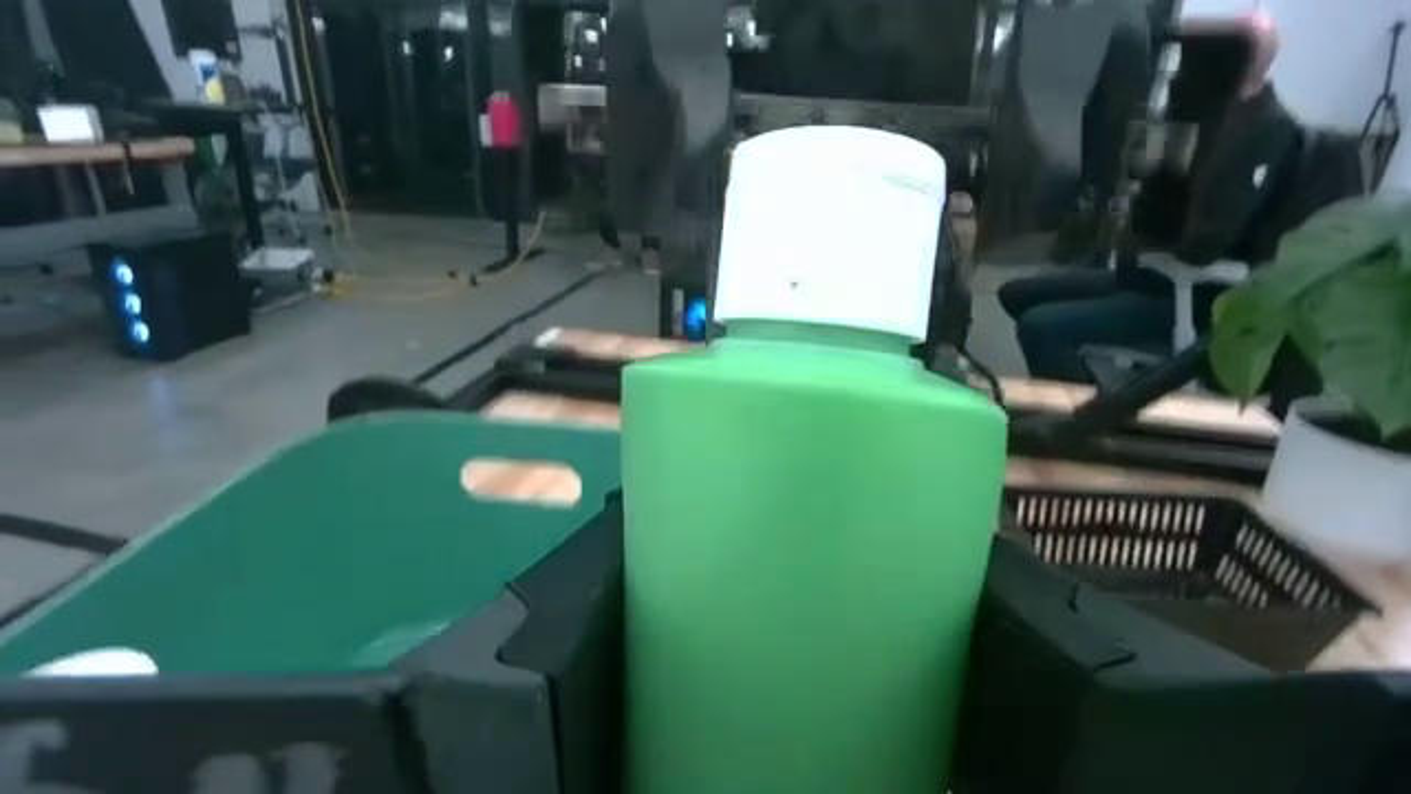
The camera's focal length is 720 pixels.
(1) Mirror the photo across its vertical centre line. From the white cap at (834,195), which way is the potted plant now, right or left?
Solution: left
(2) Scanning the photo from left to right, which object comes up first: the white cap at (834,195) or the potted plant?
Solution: the white cap
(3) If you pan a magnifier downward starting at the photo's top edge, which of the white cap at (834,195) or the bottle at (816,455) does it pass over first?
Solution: the white cap
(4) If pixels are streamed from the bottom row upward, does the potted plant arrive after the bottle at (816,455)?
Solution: yes
